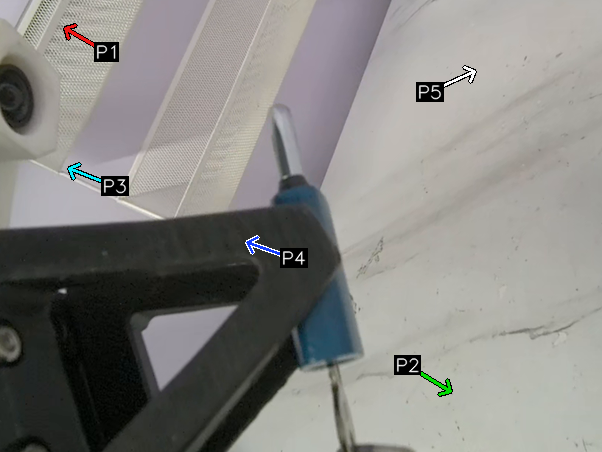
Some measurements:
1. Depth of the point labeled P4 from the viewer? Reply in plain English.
0.099 m from the camera.
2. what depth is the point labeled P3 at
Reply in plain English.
It's 0.577 m away.
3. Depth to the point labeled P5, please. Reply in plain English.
It's about 0.485 m away.
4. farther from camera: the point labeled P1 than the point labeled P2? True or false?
true
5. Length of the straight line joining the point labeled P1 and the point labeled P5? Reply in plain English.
Roughly 0.401 m.
